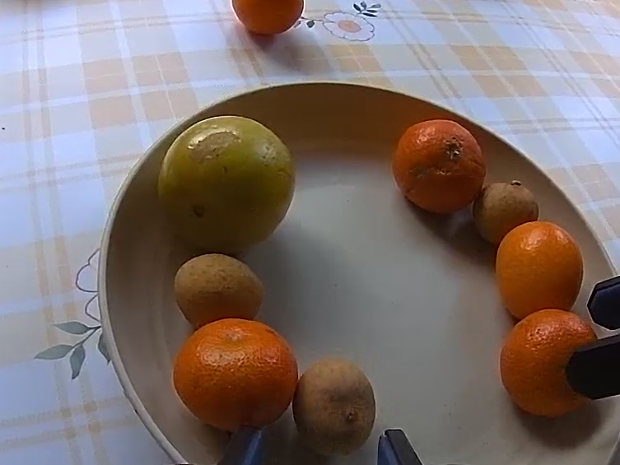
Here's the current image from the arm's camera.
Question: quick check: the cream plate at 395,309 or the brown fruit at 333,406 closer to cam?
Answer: The brown fruit

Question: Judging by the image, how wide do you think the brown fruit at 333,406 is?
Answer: 25 mm

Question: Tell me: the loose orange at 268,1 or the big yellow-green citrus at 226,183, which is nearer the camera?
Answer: The big yellow-green citrus

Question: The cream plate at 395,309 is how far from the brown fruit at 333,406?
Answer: 65 mm

